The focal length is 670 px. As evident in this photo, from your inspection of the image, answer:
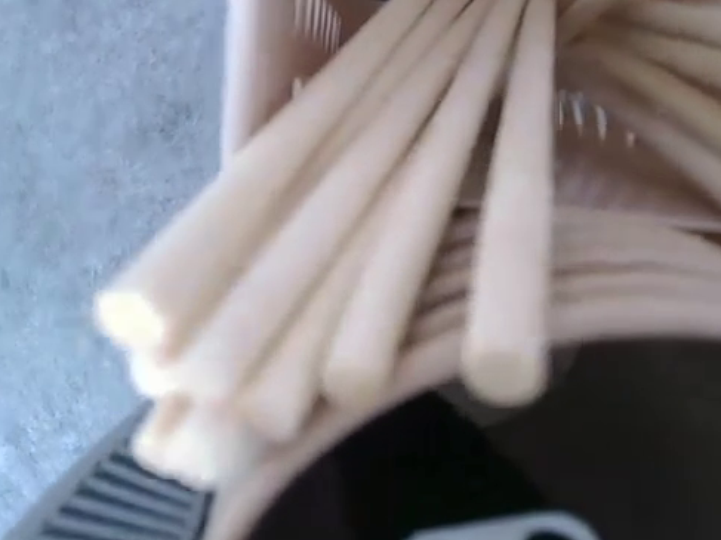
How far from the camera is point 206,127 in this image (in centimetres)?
25.5

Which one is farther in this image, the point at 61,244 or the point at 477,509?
the point at 61,244

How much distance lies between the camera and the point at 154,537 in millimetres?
81

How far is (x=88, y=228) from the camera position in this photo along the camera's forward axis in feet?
0.894

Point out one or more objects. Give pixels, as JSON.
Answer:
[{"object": "basket wall", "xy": [265, 21]}, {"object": "chopsticks", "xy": [376, 228]}]

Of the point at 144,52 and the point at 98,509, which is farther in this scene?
the point at 144,52

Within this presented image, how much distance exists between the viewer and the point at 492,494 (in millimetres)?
88

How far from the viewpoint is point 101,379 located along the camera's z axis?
0.957ft

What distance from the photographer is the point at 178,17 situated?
246 millimetres

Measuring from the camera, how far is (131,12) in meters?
0.249

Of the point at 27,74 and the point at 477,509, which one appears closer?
the point at 477,509

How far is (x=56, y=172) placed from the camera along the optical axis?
0.268 metres

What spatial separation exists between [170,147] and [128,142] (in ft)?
0.060

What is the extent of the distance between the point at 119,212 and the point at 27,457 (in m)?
0.129

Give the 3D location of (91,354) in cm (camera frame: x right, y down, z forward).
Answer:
(-11.7, 3.6, 28.9)

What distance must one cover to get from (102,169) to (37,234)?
0.041m

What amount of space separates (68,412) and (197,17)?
180 millimetres

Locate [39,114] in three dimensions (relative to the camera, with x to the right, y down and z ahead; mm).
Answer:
(-128, -62, 263)
